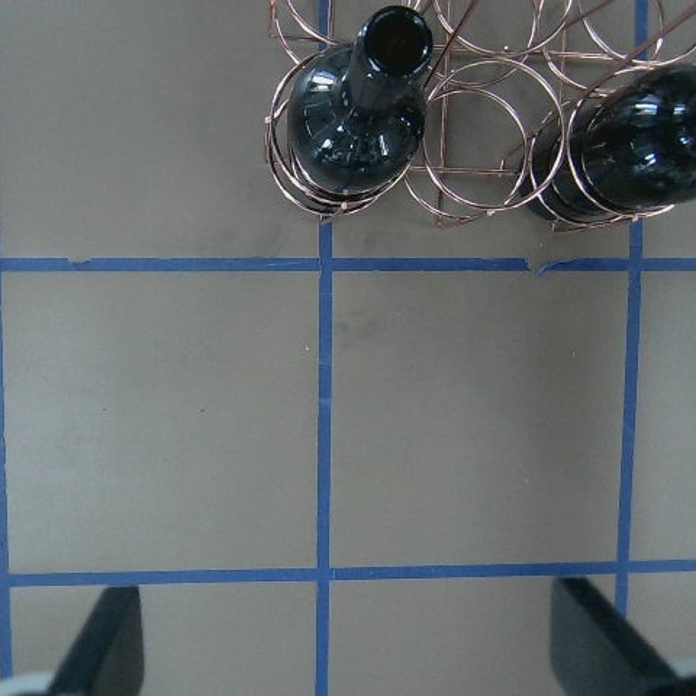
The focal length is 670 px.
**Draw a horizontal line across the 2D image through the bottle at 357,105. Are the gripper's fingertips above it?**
no

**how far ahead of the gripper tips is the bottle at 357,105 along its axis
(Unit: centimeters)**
14.7 cm

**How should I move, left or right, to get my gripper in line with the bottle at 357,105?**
right

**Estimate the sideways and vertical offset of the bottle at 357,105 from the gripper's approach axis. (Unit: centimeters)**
right: 1.6 cm; up: 15.2 cm

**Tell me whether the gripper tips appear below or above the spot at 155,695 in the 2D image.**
above

